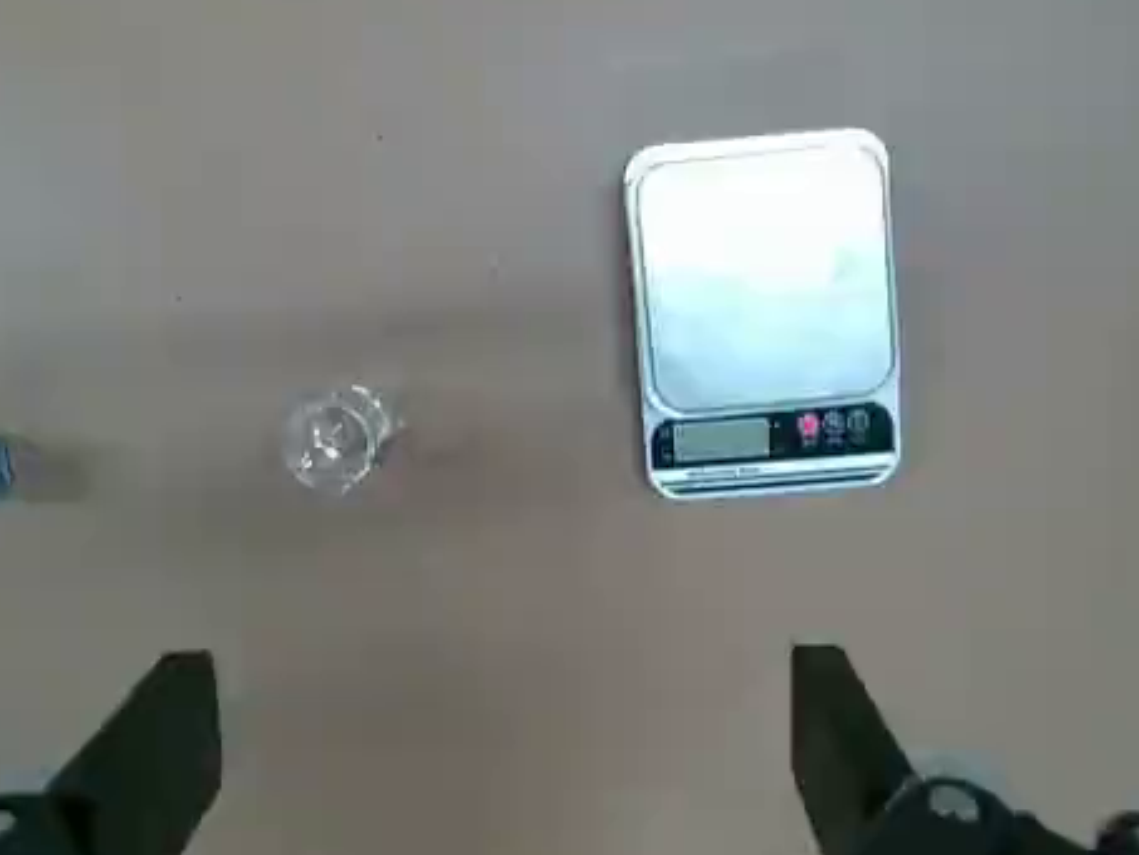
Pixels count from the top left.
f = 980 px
### how wide the scale is (cm)? A rough figure will do. Answer in JSON.
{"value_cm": 14}

### Okay, and how long is the scale (cm)? A rough figure will do. Answer in JSON.
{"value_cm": 20}

